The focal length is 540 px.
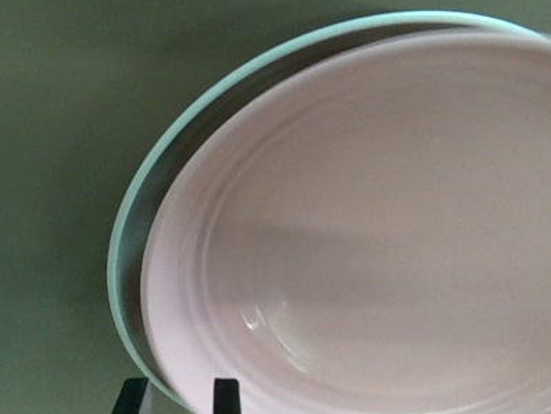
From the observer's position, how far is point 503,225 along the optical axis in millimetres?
234

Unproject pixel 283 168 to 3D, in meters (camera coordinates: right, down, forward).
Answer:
(0.003, -0.014, 0.203)

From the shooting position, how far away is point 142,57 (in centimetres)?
17.4

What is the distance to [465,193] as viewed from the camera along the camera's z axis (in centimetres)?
22.5

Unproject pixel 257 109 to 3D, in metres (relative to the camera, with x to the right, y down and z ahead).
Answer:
(-0.006, -0.032, 0.179)

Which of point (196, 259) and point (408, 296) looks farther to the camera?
point (408, 296)

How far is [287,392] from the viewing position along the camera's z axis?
0.251 meters

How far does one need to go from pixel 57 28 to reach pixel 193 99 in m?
0.050

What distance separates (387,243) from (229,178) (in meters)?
0.076

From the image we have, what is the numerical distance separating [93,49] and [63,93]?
0.062 feet

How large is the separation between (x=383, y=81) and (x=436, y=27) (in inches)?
0.96

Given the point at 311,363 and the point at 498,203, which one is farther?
the point at 311,363

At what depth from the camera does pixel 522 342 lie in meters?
0.254

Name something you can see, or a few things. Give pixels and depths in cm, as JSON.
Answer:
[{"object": "pink plate", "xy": [419, 257], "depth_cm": 23.8}, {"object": "beige plate", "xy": [390, 243], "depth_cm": 23.2}]

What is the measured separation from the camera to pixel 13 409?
0.824 ft

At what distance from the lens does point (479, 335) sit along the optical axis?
10.01 inches

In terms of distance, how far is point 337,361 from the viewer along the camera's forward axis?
256 millimetres

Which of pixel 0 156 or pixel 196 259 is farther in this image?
pixel 196 259
